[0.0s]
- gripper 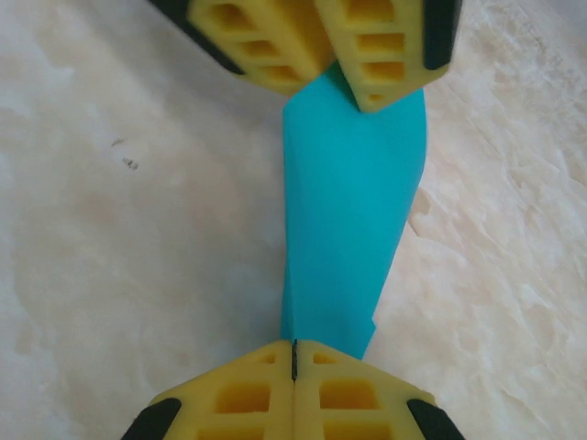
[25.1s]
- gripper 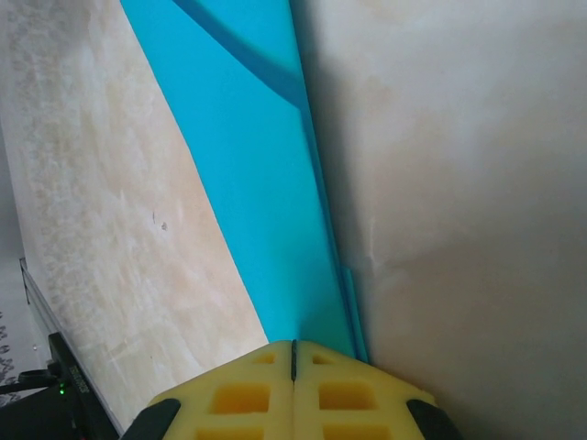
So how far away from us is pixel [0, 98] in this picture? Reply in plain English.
From where the picture was taken, pixel [0, 98] is about 40.1 centimetres away.
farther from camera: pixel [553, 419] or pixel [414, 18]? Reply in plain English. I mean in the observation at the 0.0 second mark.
Comparing how far pixel [553, 419] and pixel [414, 18] are from the camera, the farther is pixel [553, 419].
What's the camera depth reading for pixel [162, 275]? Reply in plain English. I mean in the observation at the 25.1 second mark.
Pixel [162, 275] is at a depth of 15.6 centimetres.
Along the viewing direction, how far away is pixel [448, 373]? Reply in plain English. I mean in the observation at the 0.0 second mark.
The range from the camera to pixel [448, 373] is 15.6 centimetres.
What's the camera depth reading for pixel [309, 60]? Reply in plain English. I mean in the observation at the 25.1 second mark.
Looking through the camera, pixel [309, 60] is about 7.7 centimetres away.
